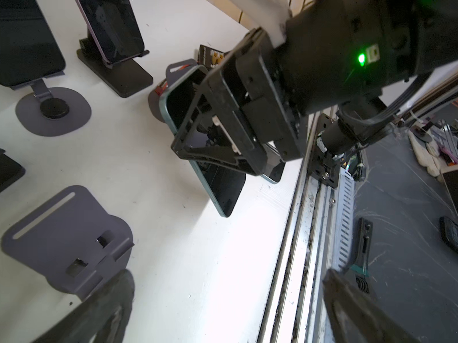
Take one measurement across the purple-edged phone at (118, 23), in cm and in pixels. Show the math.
True size: about 7.0 cm
Opposite edges: (90, 34), (134, 17)
Size in the image = sqrt((134 - 90)^2 + (34 - 17)^2) = 47 px
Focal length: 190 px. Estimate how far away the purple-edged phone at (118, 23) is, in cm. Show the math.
Depth = focal length * true size / size in the image = 190 * 7.0 / 47 = 28.3 cm
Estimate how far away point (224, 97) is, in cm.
9.9
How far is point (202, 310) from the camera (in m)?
0.236
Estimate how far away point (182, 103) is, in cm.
15.8
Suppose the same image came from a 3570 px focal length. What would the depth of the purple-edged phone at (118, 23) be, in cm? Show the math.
Depth = focal length * true size / size in the image = 3570 * 7.0 / 47 = 531.7 cm
